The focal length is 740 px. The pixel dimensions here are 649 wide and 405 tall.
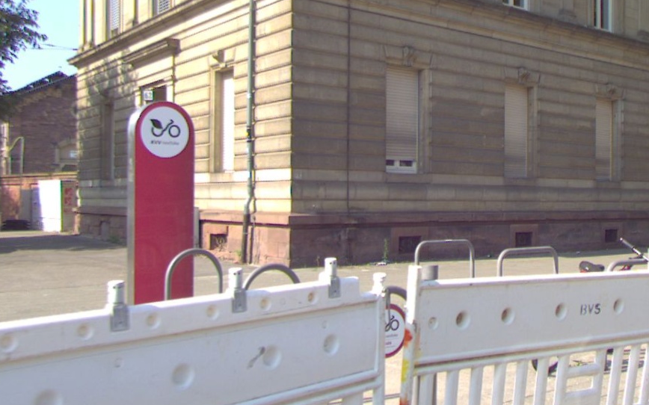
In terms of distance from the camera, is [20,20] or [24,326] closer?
[24,326]

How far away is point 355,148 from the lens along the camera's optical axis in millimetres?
14157

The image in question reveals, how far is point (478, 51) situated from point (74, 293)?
972 cm

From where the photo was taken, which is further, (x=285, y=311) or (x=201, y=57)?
(x=201, y=57)

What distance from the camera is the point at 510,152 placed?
17005mm

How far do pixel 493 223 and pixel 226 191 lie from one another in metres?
5.80

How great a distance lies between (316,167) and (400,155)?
7.43 ft

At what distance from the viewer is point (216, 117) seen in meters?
16.2

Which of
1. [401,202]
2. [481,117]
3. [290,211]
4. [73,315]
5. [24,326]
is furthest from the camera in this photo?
[481,117]

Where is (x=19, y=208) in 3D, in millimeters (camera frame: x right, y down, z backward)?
(-10396, 198, -27075)

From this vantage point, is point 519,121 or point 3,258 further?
point 519,121

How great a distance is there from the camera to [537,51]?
17.0 meters

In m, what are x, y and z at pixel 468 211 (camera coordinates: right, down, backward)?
(3.11, 0.17, -15.68)

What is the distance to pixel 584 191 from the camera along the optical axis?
59.2ft

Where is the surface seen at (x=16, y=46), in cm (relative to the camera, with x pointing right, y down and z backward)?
(-786, -388, -2019)

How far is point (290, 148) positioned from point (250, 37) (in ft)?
7.91

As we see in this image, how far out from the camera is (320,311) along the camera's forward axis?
8.52m

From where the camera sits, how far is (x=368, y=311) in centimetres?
847

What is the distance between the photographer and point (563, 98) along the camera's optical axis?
17.6 metres

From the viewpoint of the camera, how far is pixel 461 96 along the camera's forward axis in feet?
51.3

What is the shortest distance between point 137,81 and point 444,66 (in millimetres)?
8387

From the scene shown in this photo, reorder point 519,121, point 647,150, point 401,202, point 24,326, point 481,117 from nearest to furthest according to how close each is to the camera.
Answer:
point 24,326 < point 401,202 < point 481,117 < point 519,121 < point 647,150

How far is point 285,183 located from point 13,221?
16.6 metres
